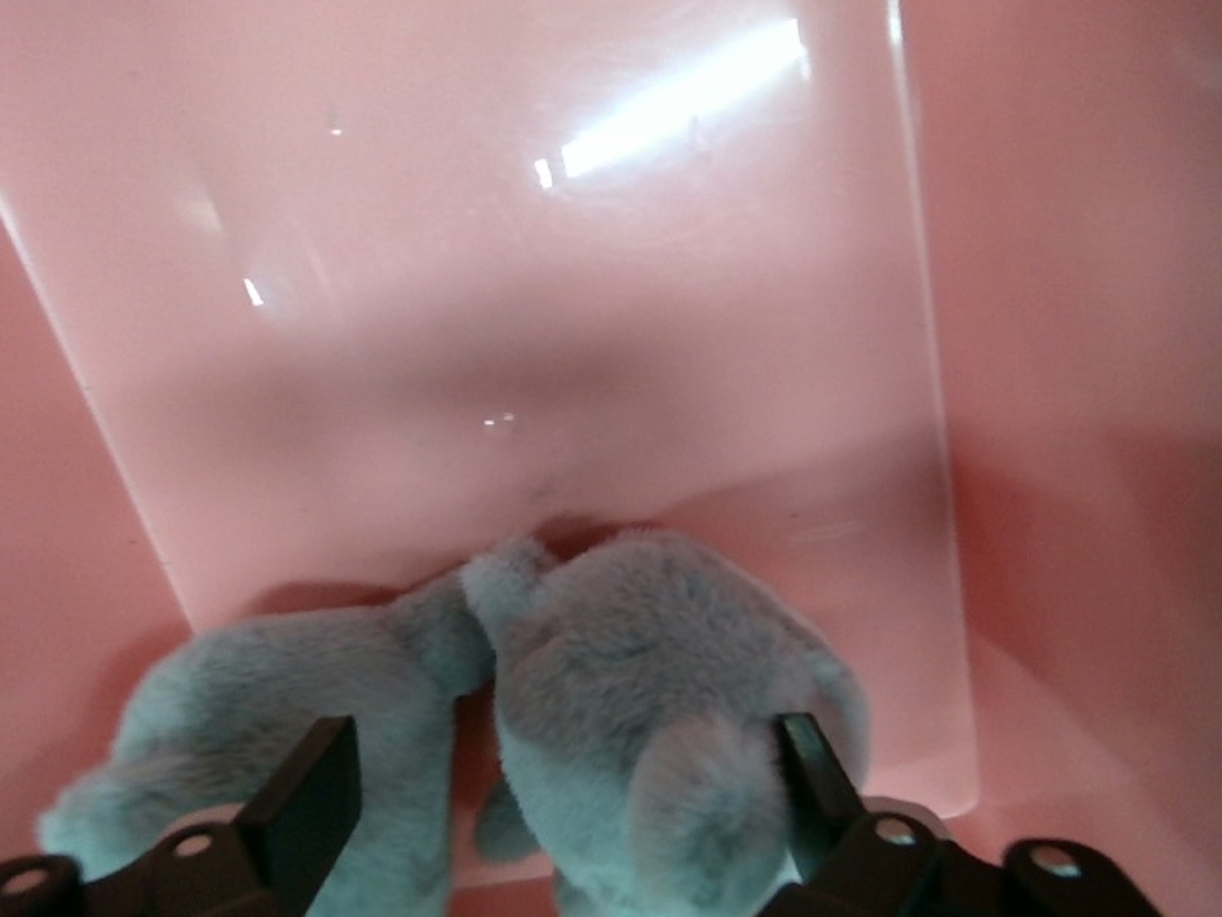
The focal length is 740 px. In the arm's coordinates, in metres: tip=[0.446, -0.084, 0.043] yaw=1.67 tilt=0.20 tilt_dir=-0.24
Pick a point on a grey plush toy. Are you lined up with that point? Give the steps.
Grey plush toy: pixel (650, 738)
Where the gripper would land: (567, 730)
Error right in the picture ≈ 0.019 m
Error up in the picture ≈ 0.014 m
Picture right, in the arm's axes = (cos(yaw), sin(yaw)) = (cos(1.67), sin(1.67)) = (-0.099, 0.995)
Picture up, in the arm's axes = (-sin(yaw), cos(yaw)) = (-0.995, -0.099)
Move = error right × picture right + error up × picture up = 0.019 × (-0.099, 0.995) + 0.014 × (-0.995, -0.099) = (-0.016, 0.018) m
Goal = tip + move = (0.446, -0.084) + (-0.016, 0.018) = (0.430, -0.066) m
Distance to move = √((-0.016)² + 0.018²) = 0.024 m
Lined up (within 0.02 m)? 0.024 ≥ 0.02, so no
